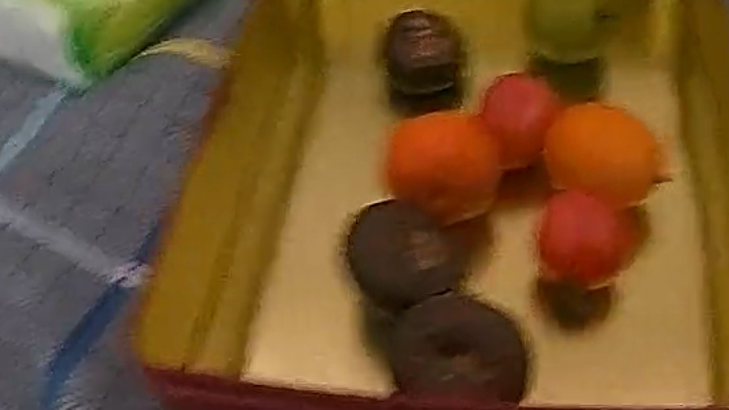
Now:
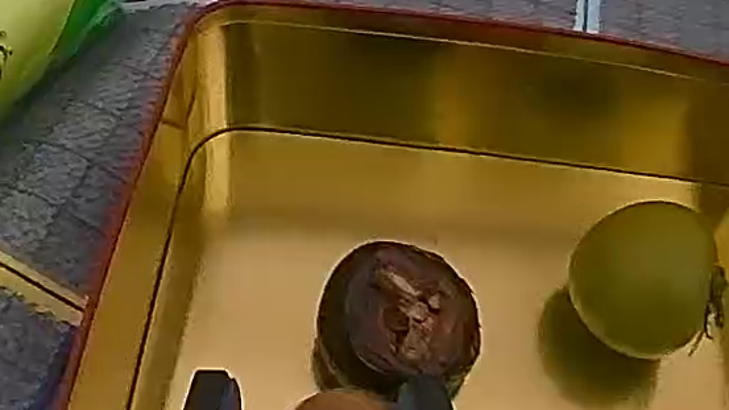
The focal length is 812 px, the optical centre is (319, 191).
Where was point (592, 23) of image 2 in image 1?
out of view
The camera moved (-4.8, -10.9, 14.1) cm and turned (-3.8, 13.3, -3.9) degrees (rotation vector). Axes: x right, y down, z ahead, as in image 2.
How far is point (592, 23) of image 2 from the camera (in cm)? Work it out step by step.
Same point in image 1: out of view, so can't triangulate
Depth ~ 27.1 cm
